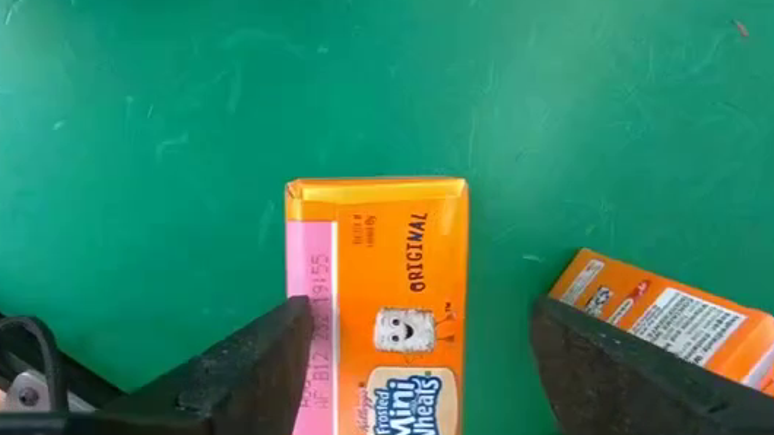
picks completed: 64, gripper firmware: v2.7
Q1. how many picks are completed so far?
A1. 64 picks

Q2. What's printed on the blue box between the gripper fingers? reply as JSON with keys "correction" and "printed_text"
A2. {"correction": "the box is orange, not blue", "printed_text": "Original, Kellogg's Frosted Mini Wheats"}

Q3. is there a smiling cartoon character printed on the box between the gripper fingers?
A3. Yes, there's a smiling cartoon character on it.

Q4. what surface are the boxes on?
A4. a scuffed green surface

Q5. how far to strafe and how far to raise or lower to aim at the upright orange cereal box near (378,333)
A5. 0.4 inches left, 0.2 inches down

Q6. What's the range from the camera to the upright orange cereal box near (378,333)?
A6. 4.4 inches

